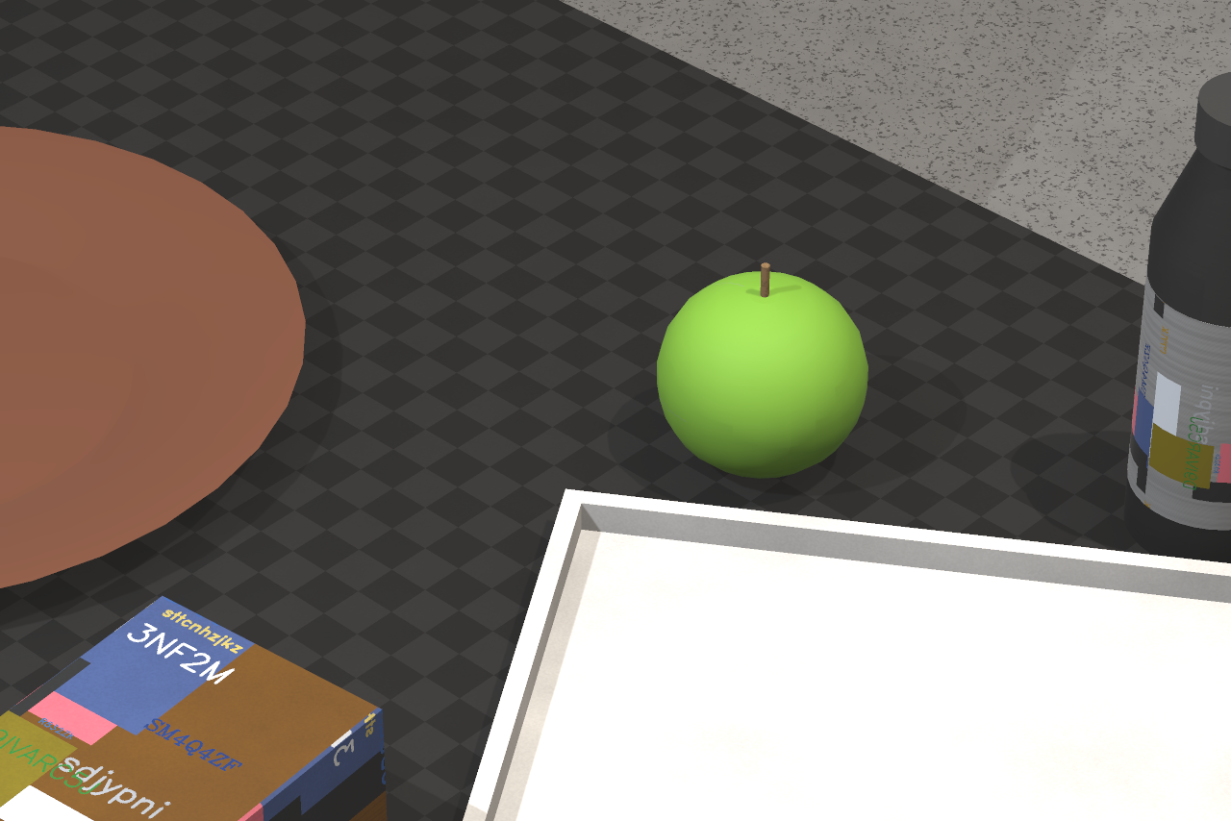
more distant of pixel (48, 190) / pixel (1148, 78) = pixel (1148, 78)
camera range to pixel (110, 701) (metres) = 1.00
pixel (3, 27) distance from lens (metres) = 1.38
pixel (1017, 815) z distance from camera (metres) = 1.06
less depth (pixel (689, 391) vs pixel (1184, 136)) = pixel (689, 391)
